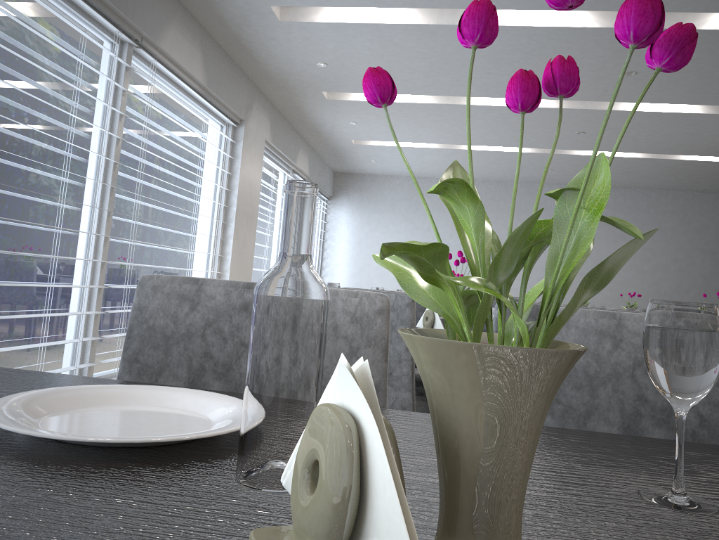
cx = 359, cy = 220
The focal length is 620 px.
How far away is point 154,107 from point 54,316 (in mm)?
1412

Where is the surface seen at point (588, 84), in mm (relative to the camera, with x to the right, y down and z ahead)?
(1807, -1082, 4907)

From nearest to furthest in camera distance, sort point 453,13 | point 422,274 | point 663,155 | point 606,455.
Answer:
point 422,274
point 606,455
point 453,13
point 663,155

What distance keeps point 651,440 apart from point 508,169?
26.3 ft

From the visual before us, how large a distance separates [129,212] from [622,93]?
12.8 feet

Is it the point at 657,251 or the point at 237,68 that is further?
the point at 657,251

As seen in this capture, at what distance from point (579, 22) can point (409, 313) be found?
313cm

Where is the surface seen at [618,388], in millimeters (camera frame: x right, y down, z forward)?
(332, 214, 795)

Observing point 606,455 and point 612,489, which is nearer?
point 612,489

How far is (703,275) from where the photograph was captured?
874 cm

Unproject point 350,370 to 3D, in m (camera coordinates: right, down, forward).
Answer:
(0.00, 0.07, 0.28)

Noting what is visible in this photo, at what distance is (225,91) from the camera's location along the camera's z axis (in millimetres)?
4890

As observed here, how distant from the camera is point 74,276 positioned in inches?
131

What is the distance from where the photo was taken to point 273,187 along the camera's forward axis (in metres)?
6.96

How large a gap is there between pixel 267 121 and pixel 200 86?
153 centimetres

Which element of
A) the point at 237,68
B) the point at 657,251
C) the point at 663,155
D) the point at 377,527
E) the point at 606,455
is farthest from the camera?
the point at 657,251

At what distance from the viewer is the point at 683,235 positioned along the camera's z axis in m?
8.84

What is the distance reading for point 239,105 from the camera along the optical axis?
5211 millimetres

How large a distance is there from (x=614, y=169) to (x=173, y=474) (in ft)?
26.9

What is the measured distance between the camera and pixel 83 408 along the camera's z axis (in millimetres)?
561

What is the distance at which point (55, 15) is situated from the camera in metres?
2.91

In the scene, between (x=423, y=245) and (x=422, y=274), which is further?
(x=422, y=274)

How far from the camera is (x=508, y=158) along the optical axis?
773 centimetres
